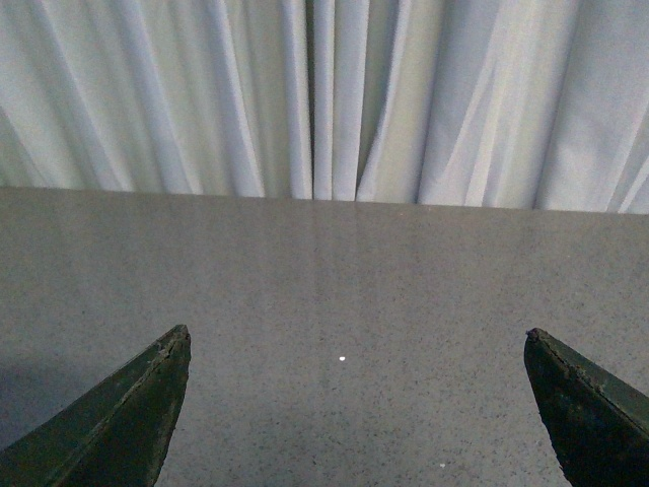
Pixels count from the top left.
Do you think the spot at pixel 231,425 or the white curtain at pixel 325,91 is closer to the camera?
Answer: The spot at pixel 231,425 is nearer.
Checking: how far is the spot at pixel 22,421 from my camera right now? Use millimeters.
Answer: Estimated at 353 mm.
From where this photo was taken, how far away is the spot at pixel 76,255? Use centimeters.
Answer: About 57 cm.
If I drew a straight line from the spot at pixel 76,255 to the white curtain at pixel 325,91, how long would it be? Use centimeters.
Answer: Somewhere around 43 cm.
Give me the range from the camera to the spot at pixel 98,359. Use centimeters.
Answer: Estimated at 41 cm.
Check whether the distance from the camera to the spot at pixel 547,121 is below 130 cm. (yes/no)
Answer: yes
